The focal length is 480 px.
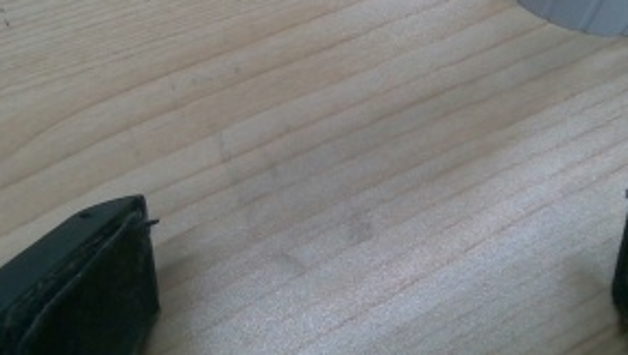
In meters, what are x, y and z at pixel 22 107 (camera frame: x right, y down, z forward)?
(-0.073, -0.018, 0.122)

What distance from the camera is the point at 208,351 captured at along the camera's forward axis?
0.093 metres

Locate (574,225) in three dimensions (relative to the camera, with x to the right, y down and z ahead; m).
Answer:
(0.057, 0.011, 0.101)

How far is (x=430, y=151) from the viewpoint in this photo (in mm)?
111

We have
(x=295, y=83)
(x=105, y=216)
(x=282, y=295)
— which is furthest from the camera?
(x=295, y=83)

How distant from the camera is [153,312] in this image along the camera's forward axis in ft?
0.309

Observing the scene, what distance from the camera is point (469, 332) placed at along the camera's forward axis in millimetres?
92

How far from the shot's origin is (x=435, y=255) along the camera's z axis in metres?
0.099

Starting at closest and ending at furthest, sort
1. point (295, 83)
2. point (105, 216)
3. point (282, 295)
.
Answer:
point (105, 216) → point (282, 295) → point (295, 83)

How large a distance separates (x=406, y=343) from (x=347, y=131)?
0.050 meters

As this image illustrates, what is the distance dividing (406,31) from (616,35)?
5.7cm

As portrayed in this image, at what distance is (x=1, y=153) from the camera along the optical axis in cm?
11.6

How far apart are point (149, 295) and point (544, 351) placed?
7.6 cm

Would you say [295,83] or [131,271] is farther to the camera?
[295,83]

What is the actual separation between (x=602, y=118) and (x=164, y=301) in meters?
0.111

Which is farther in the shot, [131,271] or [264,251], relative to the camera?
[264,251]

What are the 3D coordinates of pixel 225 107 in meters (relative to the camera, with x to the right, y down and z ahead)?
(-0.022, -0.017, 0.119)

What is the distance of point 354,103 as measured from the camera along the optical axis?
0.119 m

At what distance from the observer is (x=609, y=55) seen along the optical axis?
123 millimetres

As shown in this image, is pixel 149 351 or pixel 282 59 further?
pixel 282 59

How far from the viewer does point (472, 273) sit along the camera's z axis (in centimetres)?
9.7

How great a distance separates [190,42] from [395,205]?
0.072 meters

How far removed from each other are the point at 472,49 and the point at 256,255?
0.079m
